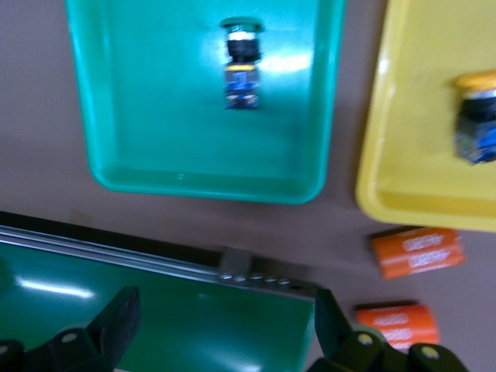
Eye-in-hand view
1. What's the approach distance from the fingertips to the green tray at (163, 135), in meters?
Estimated 0.179 meters.
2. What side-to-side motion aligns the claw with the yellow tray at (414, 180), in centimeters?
Maybe 18.7 centimeters right.
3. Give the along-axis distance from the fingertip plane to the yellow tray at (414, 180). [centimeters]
Around 15.9 centimeters to go.
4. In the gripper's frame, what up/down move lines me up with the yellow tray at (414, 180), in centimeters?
It's 4.9 centimeters up.
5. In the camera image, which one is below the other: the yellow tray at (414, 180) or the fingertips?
The fingertips appear below the yellow tray at (414, 180) in the camera image.
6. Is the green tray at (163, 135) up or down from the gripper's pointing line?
You'd move up.
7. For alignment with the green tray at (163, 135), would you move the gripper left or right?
Going by the photo, left.
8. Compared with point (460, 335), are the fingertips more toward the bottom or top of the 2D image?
The fingertips are nearer the top of the 2D image than point (460, 335).
